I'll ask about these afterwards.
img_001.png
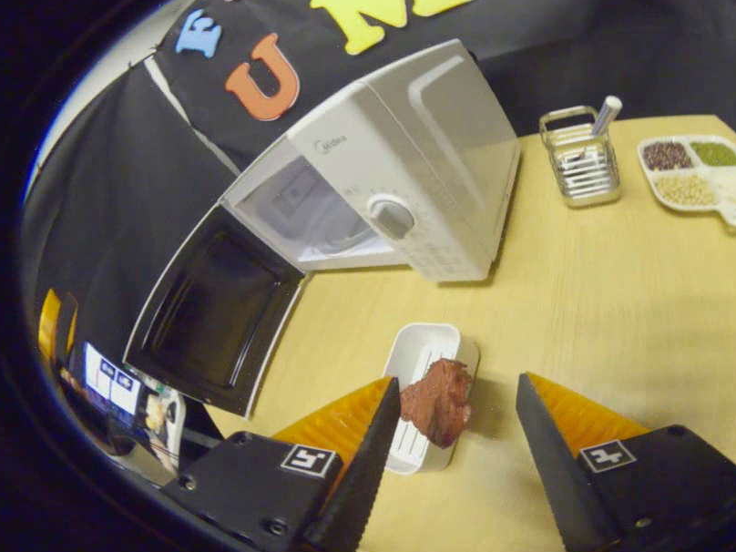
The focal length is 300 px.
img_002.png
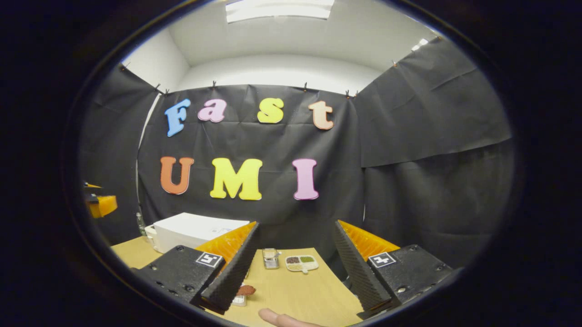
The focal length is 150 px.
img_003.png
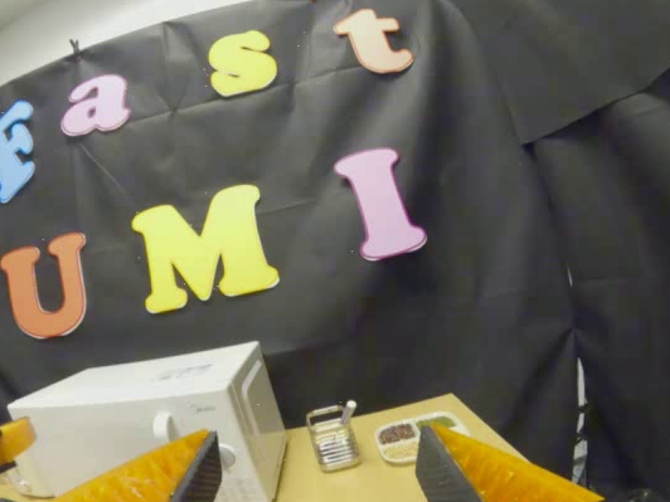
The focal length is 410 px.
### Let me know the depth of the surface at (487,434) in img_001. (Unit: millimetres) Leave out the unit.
196

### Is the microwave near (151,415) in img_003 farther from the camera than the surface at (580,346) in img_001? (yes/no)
Yes.

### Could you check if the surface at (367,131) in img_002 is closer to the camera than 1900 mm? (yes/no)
Yes.

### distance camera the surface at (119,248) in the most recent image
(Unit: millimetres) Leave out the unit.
951

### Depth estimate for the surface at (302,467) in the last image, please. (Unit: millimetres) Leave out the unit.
627

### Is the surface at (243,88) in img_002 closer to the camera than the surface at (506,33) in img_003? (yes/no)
No.

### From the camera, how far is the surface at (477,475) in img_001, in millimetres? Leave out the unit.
175

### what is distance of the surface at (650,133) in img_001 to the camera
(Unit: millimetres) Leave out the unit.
239

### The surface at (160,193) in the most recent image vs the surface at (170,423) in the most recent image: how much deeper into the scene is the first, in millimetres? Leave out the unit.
520

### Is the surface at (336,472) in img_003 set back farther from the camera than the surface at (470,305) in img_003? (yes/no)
No.

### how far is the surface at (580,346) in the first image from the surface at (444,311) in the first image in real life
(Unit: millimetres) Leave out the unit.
154

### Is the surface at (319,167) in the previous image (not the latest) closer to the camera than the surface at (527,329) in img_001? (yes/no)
No.

